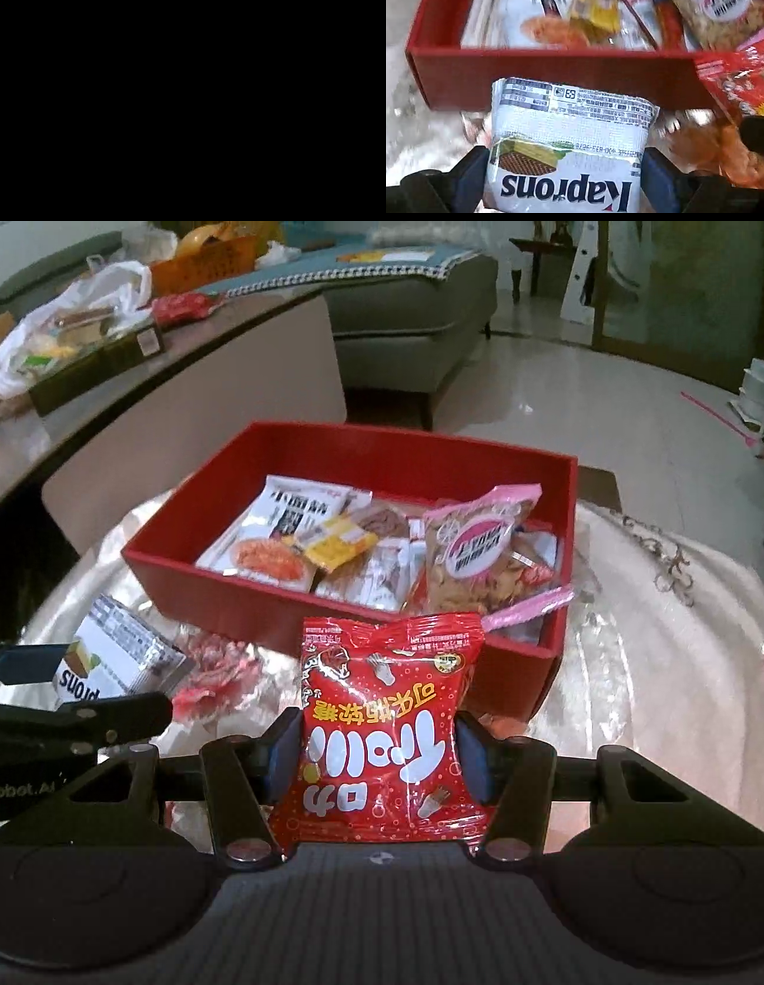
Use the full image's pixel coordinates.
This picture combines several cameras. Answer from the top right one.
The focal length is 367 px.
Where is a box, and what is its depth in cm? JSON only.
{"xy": [562, 72], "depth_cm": 23.6}
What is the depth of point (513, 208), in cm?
13.4
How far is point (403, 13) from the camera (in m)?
0.321
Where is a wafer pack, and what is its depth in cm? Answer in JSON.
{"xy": [569, 155], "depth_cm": 14.0}
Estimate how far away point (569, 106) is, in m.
0.147
